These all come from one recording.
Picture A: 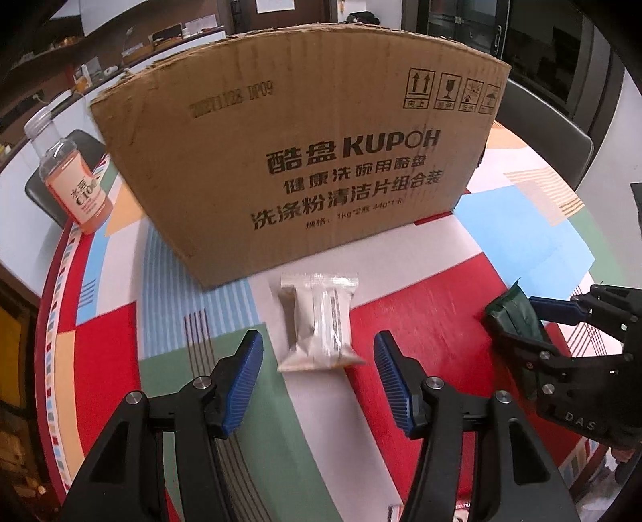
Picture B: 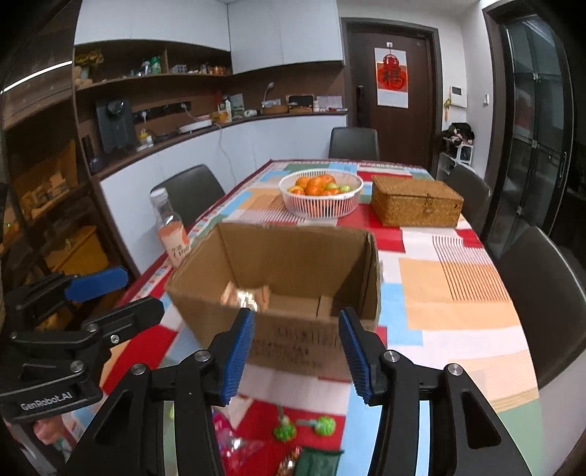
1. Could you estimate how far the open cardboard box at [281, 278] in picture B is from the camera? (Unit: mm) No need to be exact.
It's 367mm away.
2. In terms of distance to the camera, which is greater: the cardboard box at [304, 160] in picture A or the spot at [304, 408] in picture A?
The spot at [304, 408] in picture A is deeper.
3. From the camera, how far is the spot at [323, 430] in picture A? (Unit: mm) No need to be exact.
Roughly 122mm.
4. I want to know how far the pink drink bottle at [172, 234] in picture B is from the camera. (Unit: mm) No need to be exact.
The pink drink bottle at [172, 234] in picture B sits about 422mm away.
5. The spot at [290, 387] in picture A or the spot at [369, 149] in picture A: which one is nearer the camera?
The spot at [369, 149] in picture A, by the look of it.
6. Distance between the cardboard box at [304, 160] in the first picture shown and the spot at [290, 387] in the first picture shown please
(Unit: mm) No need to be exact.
Roughly 126mm in a straight line.
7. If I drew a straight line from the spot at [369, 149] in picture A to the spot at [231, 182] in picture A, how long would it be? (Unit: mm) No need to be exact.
I get 71mm.
